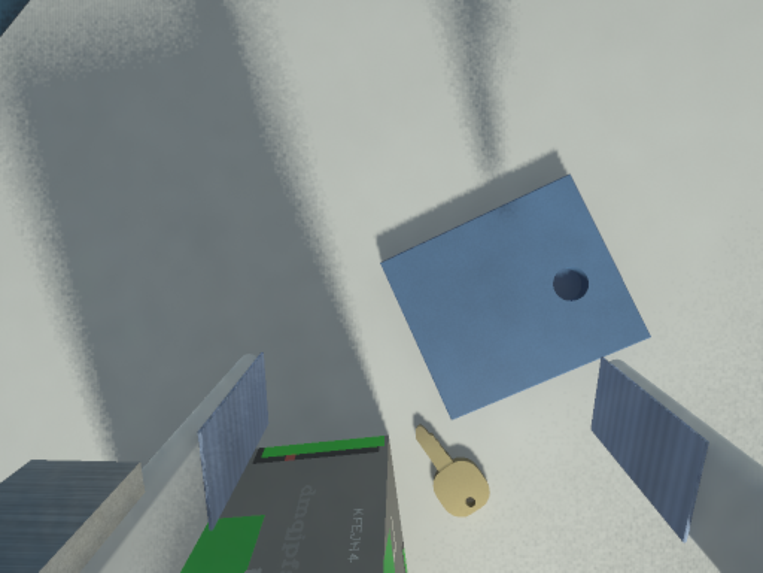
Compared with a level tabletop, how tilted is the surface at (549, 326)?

~0°.

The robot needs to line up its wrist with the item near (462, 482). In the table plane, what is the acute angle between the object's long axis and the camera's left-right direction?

~54°.

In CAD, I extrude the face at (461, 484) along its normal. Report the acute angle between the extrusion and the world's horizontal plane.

~90°.

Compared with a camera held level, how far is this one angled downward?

~83°.

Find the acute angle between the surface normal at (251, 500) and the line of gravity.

~64°.

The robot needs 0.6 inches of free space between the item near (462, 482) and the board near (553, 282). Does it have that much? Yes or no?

No.

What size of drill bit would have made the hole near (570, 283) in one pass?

~0.5 inches.

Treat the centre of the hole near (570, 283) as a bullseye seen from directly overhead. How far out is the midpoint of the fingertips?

~2.4 inches.

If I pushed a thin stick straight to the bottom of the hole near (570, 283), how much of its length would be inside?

~0.3 inches.

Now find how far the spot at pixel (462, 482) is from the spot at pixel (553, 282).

~3.4 inches.

